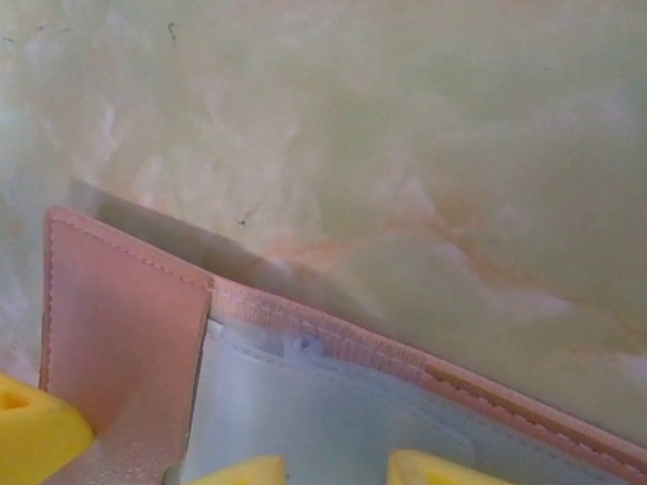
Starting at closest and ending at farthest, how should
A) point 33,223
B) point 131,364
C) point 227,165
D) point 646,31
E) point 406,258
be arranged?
point 646,31, point 406,258, point 227,165, point 131,364, point 33,223

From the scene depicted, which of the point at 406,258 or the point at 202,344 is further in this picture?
the point at 202,344

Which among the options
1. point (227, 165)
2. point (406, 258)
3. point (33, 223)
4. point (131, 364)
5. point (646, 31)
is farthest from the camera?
point (33, 223)

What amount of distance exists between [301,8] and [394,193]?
0.121 ft

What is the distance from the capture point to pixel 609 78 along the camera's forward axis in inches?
2.90

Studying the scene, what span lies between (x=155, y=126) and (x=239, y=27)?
3.1 centimetres

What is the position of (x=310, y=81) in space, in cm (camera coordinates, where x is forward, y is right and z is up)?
(10.1, -0.2, 2.8)

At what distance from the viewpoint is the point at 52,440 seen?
5.06 inches

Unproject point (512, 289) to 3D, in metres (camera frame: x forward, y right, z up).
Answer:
(0.084, 0.028, -0.007)

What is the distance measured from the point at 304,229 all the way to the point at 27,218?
98 millimetres

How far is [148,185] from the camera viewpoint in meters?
0.129

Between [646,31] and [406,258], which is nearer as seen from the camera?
[646,31]

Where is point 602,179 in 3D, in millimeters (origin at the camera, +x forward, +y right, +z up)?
(76, 37, 8)

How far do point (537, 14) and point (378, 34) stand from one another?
0.025 metres

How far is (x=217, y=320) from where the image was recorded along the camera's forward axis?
0.117 meters

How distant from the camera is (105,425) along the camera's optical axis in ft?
0.475

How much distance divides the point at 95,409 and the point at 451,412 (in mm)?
99

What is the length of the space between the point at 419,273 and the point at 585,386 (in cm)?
2.9

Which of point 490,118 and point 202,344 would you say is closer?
point 490,118

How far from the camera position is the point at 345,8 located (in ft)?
0.312

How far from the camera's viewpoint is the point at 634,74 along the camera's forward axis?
0.236 ft

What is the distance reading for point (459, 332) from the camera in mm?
90

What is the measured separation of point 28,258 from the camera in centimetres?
16.4
